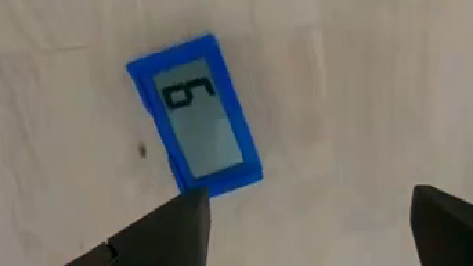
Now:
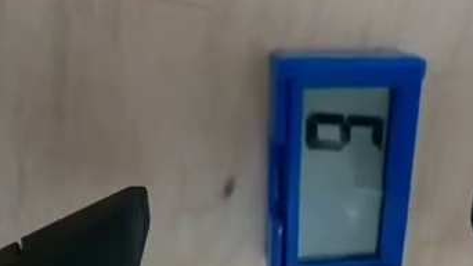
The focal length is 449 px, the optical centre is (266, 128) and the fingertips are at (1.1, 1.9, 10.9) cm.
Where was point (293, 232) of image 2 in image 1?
[183, 162]
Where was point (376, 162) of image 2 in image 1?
[216, 103]
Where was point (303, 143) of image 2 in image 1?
[166, 107]
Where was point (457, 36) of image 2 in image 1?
[248, 7]
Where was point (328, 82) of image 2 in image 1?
[163, 67]
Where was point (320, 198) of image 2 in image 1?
[191, 137]
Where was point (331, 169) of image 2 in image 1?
[190, 117]
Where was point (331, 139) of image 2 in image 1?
[181, 99]
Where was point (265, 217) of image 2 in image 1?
[168, 161]
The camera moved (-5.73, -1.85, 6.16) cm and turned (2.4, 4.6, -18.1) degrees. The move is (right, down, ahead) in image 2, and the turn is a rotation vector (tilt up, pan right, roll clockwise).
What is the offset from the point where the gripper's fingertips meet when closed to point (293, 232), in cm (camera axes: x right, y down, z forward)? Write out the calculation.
Same point in image 1: (183, 162)
Lens distortion: small
Without the rotation = (183, 162) rotated by (-2.4, -4.6, 18.1) degrees = (136, 148)
Shift in x = 136 - 293 = -157 px
Pixels from centre = 136 - 266 = -130 px
Depth = (focal length × move right - pixels from centre × move ahead) / shift = (449 × (-5.73) - (-130) × 6.16) / (-157) = (-2572.77 - (-800.8)) / (-157) = -1771.97 / (-157) = 11.3 cm
Right of the camera = (x - centre x) × depth / focal length = (293 - 266) × 11.3 / 449 = 0.7 cm
Down from the camera = (y - centre y) × depth / focal length = (232 - 128) × 11.3 / 449 = 2.6 cm
Offset = (right, down, depth) - fingertips = (0.7, 2.6, 11.3) - (1.1, 1.9, 10.9) = (-0.4, 0.7, 0.4) cm
Would the fingertips close on that exact spot? yes
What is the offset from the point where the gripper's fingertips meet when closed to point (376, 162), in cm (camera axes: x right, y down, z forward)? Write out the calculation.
Same point in image 1: (216, 103)
Lens distortion: small
Without the rotation = (216, 103) rotated by (-2.4, -4.6, 18.1) degrees = (187, 101)
Shift in x = 187 - 376 = -189 px
Pixels from centre = 187 - 266 = -79 px
Depth = (focal length × move right - pixels from centre × move ahead) / shift = (449 × (-5.73) - (-79) × 6.16) / (-189) = (-2572.77 - (-486.64)) / (-189) = -2086.13 / (-189) = 11.0 cm
Right of the camera = (x - centre x) × depth / focal length = (376 - 266) × 11.0 / 449 = 2.7 cm
Down from the camera = (y - centre y) × depth / focal length = (162 - 128) × 11.0 / 449 = 0.8 cm
Offset = (right, down, depth) - fingertips = (2.7, 0.8, 11.0) - (1.1, 1.9, 10.9) = (1.6, -1.1, 0.1) cm
Would the fingertips close on that exact spot? yes
